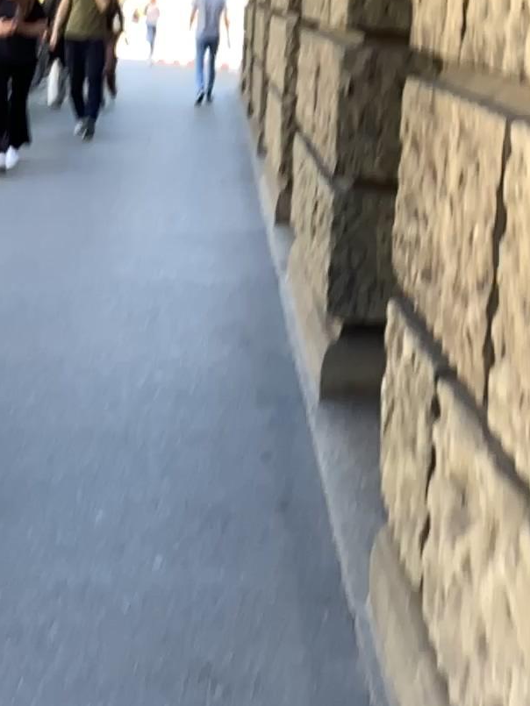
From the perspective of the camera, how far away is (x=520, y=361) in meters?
1.89

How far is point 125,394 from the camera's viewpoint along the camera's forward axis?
16.4 ft

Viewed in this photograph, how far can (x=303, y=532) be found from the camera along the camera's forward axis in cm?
385

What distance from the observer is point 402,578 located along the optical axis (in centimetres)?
287

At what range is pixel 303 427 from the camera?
188 inches

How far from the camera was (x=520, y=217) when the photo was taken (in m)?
1.91

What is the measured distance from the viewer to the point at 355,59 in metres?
4.91

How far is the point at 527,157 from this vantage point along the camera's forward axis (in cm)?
189
